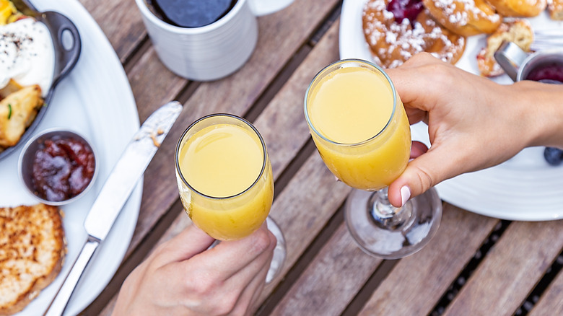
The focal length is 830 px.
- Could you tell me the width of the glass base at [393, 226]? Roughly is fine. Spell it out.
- seven centimetres
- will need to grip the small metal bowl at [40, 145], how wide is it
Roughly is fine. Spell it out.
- six centimetres
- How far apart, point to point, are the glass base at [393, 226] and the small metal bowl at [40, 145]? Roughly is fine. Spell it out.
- twenty-seven centimetres
